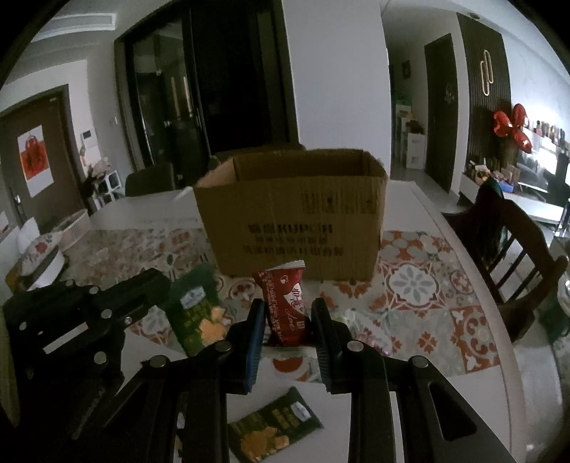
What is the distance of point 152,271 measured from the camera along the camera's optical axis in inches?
4.43

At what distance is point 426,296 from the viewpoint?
0.824 ft

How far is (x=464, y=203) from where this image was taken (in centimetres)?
176.3

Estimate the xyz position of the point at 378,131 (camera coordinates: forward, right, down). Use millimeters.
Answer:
(1148, 557, -707)

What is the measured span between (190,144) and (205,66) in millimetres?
667

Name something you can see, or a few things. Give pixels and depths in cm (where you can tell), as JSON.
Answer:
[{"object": "white table", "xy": [485, 399]}, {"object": "patterned floral tablecloth", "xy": [420, 296], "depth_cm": 25.4}, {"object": "dark wooden chair", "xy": [513, 249]}]

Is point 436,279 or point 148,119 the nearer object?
point 436,279

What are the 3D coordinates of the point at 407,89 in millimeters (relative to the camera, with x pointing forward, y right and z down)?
(2727, 2102, -2763)

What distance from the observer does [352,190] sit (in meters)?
0.22

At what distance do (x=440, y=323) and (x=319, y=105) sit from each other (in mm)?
1305

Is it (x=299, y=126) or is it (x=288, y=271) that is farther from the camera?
(x=299, y=126)

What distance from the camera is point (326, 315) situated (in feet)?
0.32

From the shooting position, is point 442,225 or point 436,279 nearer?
point 436,279

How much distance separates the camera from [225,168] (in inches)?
13.05

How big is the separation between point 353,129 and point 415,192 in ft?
2.86

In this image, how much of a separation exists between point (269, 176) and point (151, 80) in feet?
6.20

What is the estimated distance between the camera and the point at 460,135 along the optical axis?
163.4 centimetres

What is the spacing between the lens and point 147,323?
0.26 metres
